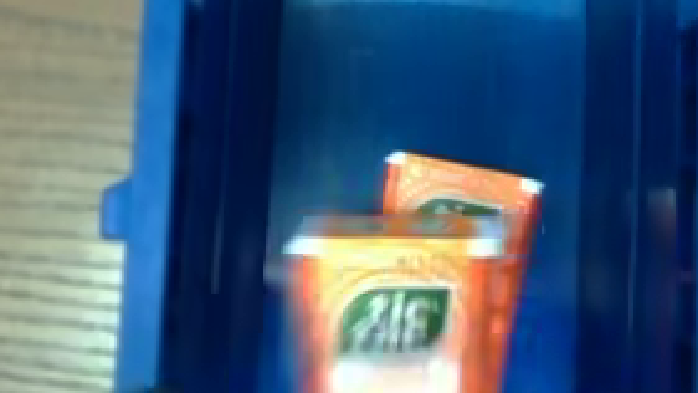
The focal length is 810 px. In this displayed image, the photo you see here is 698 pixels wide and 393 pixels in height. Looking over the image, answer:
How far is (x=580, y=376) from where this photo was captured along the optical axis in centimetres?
19.8

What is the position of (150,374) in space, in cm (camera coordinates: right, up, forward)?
(-3.1, -2.8, 13.0)

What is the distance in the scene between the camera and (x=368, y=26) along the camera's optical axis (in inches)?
8.21

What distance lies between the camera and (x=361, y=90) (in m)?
0.209

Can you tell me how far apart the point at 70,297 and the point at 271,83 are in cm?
7.9

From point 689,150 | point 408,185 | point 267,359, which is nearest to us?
point 689,150

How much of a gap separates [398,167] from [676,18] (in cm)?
6.7

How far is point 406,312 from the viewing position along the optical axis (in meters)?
0.159

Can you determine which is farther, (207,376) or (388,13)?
(388,13)

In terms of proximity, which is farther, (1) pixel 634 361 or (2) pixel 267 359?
(2) pixel 267 359

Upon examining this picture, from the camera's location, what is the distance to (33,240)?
0.716ft

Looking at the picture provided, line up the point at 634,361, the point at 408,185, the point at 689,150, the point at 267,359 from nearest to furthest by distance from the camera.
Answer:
the point at 689,150, the point at 634,361, the point at 408,185, the point at 267,359

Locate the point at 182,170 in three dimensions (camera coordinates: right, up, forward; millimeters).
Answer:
(-28, 5, 137)

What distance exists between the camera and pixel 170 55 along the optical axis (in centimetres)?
13.2

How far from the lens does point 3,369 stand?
0.217 metres

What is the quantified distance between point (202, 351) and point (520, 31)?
0.375ft

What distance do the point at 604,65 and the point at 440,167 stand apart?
1.86 inches

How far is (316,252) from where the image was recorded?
0.161 meters

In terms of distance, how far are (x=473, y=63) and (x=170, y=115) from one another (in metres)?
0.099

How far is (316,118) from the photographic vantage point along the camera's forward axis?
20.9cm

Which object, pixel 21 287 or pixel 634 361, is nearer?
pixel 634 361

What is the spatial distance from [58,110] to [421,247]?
0.116 meters

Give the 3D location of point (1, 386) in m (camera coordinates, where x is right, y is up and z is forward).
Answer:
(-0.092, -0.050, 0.217)
